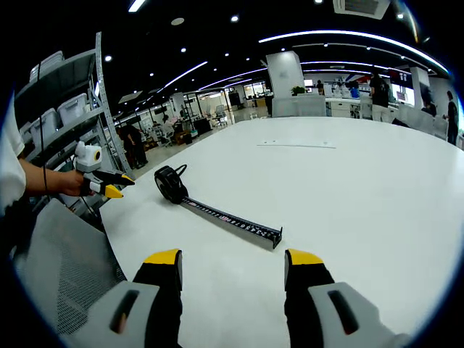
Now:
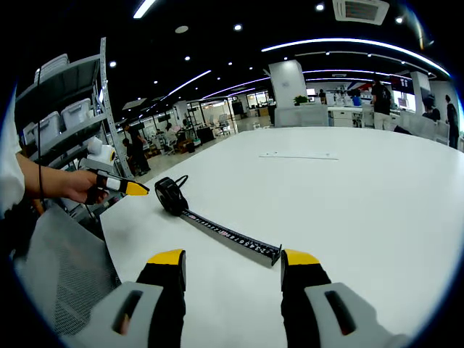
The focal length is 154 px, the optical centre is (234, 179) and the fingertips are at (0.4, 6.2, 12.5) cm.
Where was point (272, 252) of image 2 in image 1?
[273, 235]
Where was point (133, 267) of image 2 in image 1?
[134, 257]
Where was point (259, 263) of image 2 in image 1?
[260, 246]
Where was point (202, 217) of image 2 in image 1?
[203, 204]
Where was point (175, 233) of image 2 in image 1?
[175, 220]
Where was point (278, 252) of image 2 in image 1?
[279, 235]
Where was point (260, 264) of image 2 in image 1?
[261, 247]
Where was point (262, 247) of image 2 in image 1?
[263, 230]
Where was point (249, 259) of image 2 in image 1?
[250, 243]
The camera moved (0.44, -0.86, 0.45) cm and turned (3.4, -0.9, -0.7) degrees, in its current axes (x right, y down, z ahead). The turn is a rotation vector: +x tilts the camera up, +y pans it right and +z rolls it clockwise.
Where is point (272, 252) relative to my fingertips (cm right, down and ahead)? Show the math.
Same point in image 1: (273, 235)
Lens distortion: small
With the camera's turn undone = (273, 235) rotated by (-3.4, 0.9, 0.7) degrees = (276, 246)
Shift in y = 246 − 252 = -6 px, too small to triangulate
Estimated depth ≈ 18.5 cm
Right of the camera ≈ 5.0 cm
Down from the camera ≈ 9.7 cm
Offset = (right, down, depth) − fingertips = (5.0, 9.7, 18.5) − (0.4, 6.2, 12.5) = (4.6, 3.5, 6.0) cm
Between the fingers? no
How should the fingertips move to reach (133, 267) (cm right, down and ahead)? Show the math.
Same point in image 1: (134, 257)
Lens distortion: too large to triangulate
Estimated depth ≈ 20.7 cm
Right of the camera ≈ -19.1 cm
Down from the camera ≈ 16.5 cm
Offset = (right, down, depth) − fingertips = (-19.1, 16.5, 20.7) − (0.4, 6.2, 12.5) = (-19.5, 10.3, 8.2) cm
Between the fingers? no
